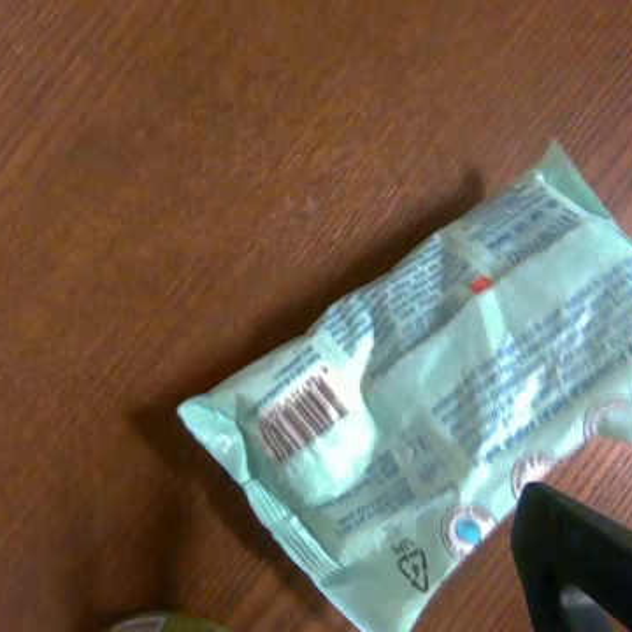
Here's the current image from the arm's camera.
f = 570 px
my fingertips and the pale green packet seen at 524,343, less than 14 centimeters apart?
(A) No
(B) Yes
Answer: B
